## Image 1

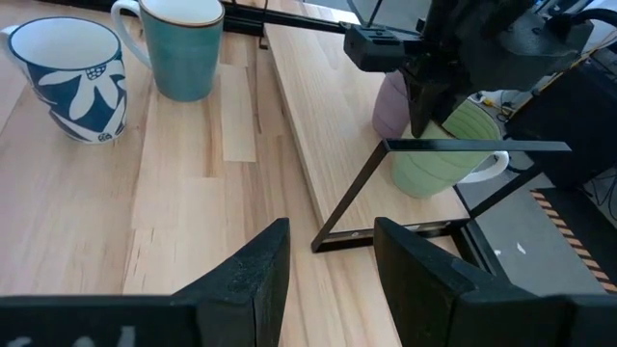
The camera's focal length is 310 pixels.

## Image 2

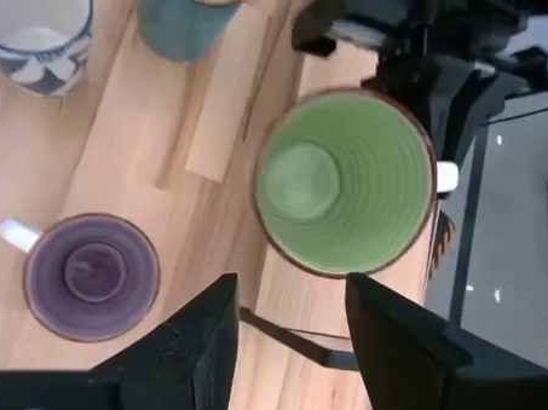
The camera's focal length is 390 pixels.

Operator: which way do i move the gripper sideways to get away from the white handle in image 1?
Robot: Left
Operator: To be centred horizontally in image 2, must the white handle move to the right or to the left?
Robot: Right
